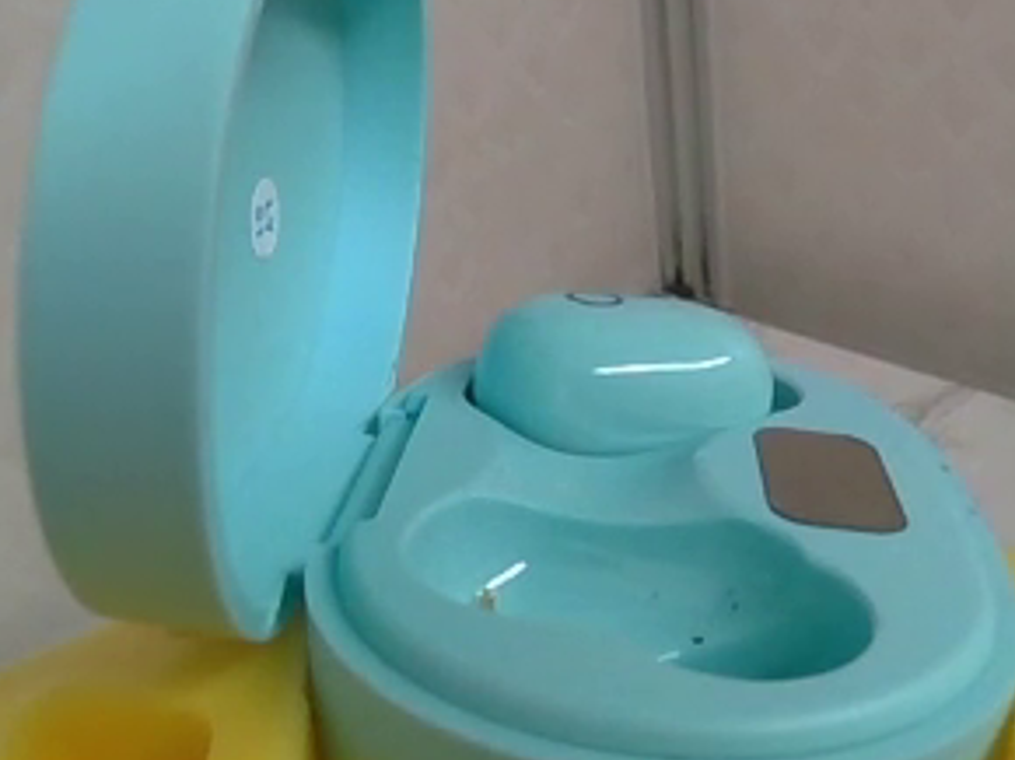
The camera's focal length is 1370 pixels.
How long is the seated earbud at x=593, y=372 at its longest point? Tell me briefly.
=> Approximately 21 mm.
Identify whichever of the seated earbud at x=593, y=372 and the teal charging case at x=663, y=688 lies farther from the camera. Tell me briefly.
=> The seated earbud, it's more distant.
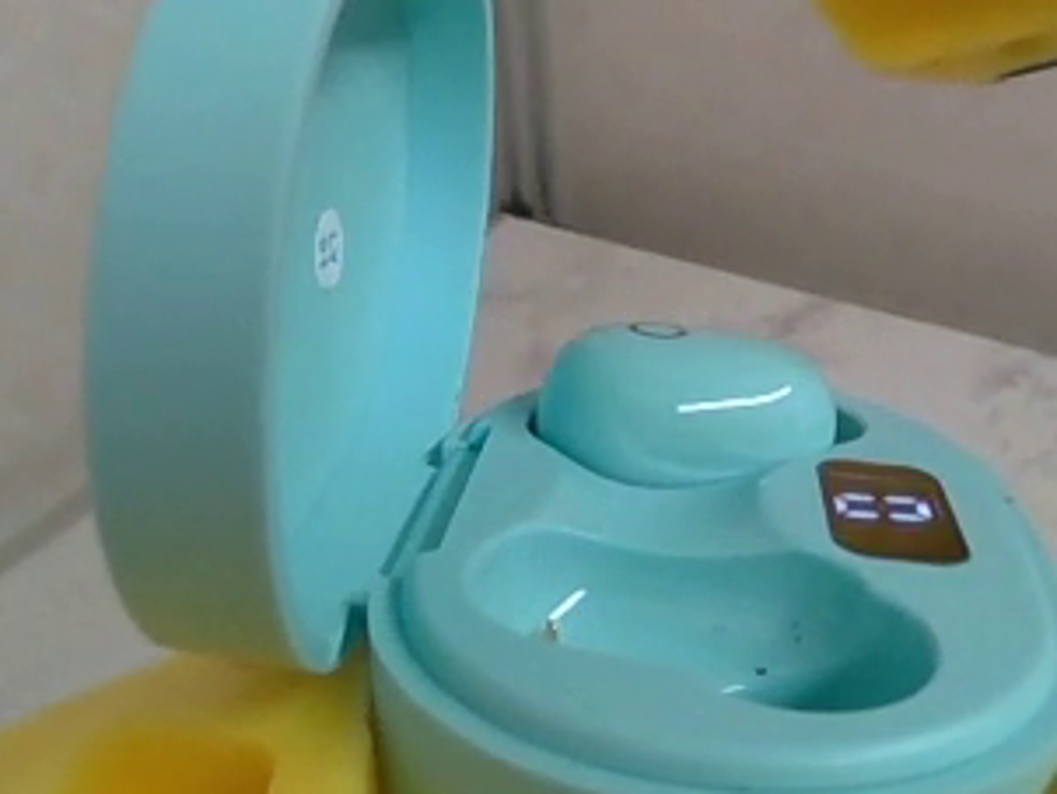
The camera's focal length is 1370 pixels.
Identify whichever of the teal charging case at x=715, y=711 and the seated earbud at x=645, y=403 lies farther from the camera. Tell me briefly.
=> The seated earbud, it's more distant.
